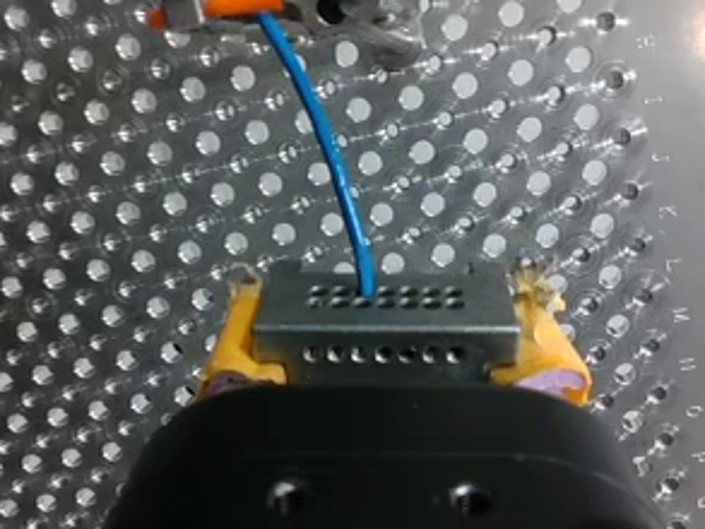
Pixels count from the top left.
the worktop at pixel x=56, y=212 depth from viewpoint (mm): 301
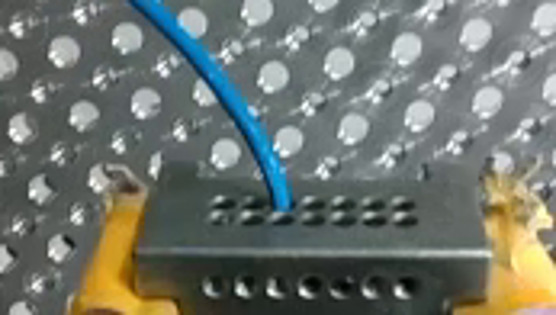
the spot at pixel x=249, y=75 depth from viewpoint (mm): 288
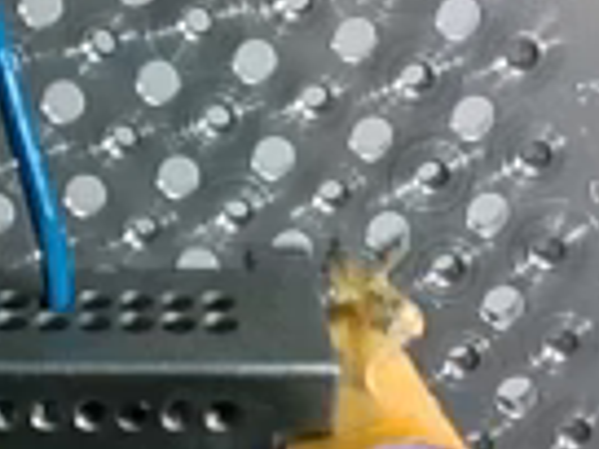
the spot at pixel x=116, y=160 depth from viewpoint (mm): 275
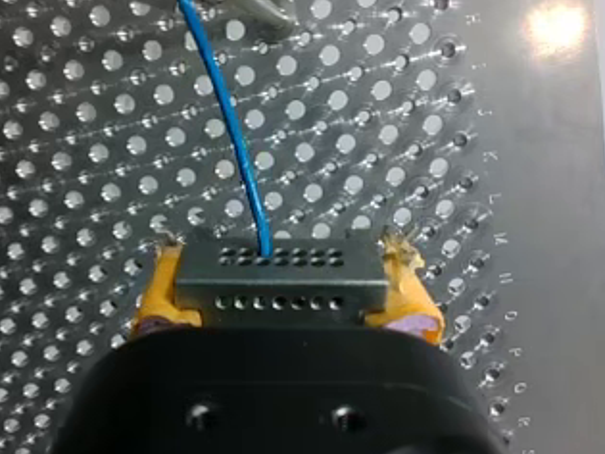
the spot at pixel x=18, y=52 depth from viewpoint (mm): 275
